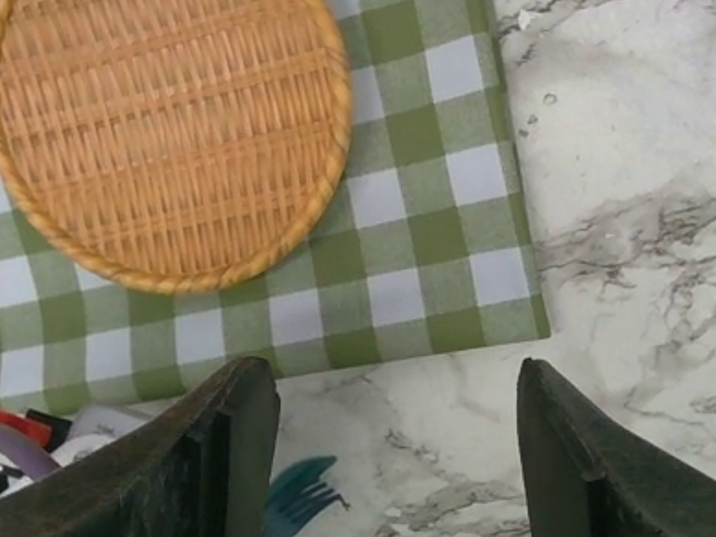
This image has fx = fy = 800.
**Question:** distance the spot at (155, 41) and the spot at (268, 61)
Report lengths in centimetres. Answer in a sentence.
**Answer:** The segment joining the spot at (155, 41) and the spot at (268, 61) has a length of 5.6 cm.

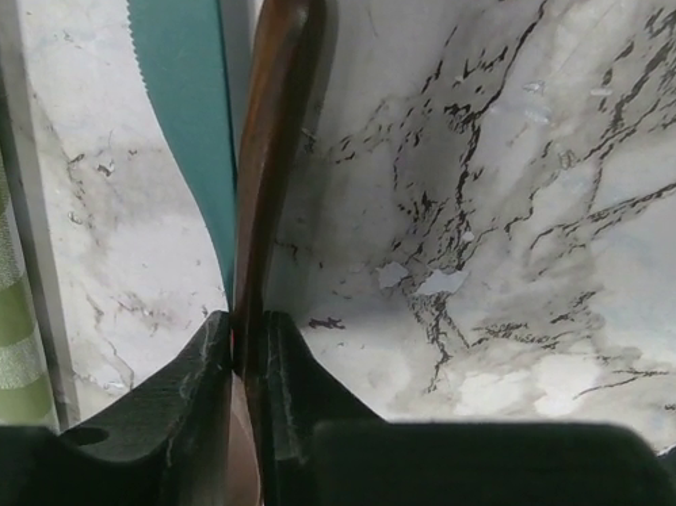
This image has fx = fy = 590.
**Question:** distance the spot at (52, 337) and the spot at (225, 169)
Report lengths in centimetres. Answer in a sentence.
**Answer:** The segment joining the spot at (52, 337) and the spot at (225, 169) has a length of 11.2 cm.

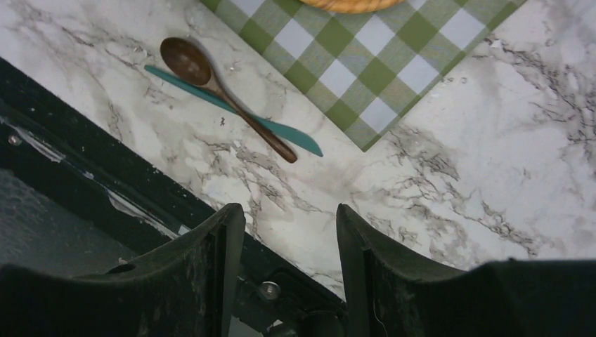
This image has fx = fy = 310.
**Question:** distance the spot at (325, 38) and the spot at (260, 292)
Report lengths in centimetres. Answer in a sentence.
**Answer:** The segment joining the spot at (325, 38) and the spot at (260, 292) has a length of 31.5 cm.

